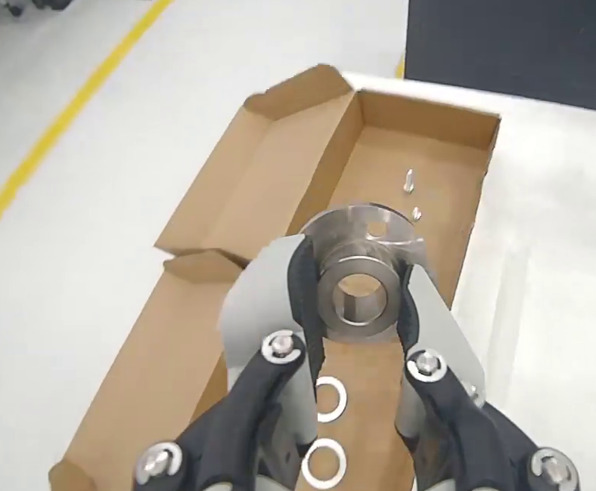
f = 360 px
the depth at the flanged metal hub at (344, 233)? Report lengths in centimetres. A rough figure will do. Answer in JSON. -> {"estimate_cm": 13}
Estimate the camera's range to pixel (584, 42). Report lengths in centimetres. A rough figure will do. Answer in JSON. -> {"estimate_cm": 92}
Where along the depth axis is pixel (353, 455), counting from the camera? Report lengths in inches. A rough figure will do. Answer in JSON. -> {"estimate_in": 15}
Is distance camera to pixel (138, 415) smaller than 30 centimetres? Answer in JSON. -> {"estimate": false}
